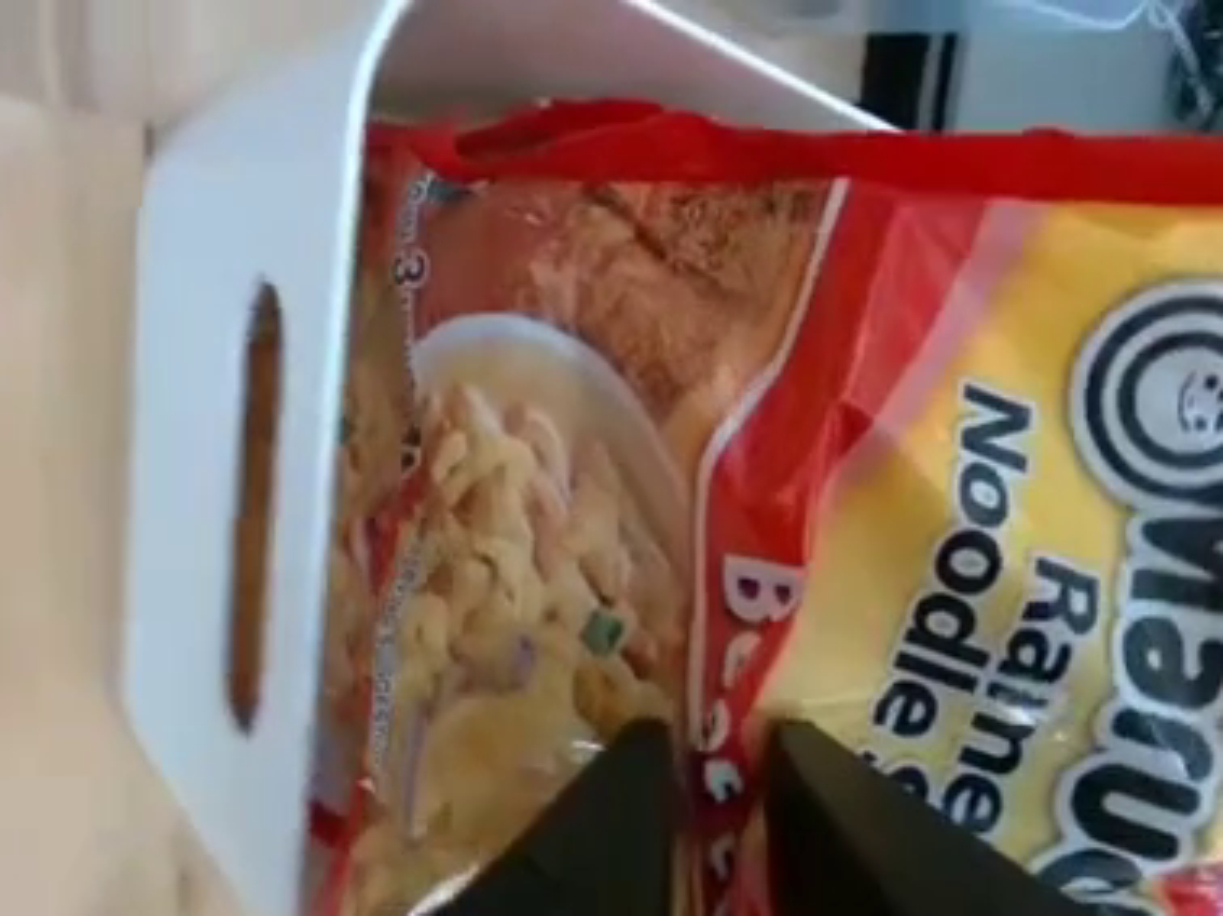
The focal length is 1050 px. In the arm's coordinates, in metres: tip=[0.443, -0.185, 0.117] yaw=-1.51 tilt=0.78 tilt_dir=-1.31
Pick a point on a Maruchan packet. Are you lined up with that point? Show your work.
Maruchan packet: pixel (871, 555)
Going straight down, the gripper lands at: (221, 582)
Error right in the picture ≈ 0.008 m
Error up in the picture ≈ 0.023 m
Picture right, in the arm's axes = (cos(yaw), sin(yaw)) = (cos(-1.51), sin(-1.51)) = (0.061, -0.998)
Picture up, in the arm's axes = (-sin(yaw), cos(yaw)) = (0.998, 0.061)
Move = error right × picture right + error up × picture up = 0.008 × (0.061, -0.998) + 0.023 × (0.998, 0.061) = (0.023, -0.007) m
Target = tip + move = (0.443, -0.185) + (0.023, -0.007) = (0.466, -0.192) m
Length of the move = √(0.023² + (-0.007)²) = 0.024 m
Lined up (within 0.02 m)? 0.024 ≥ 0.02, so no
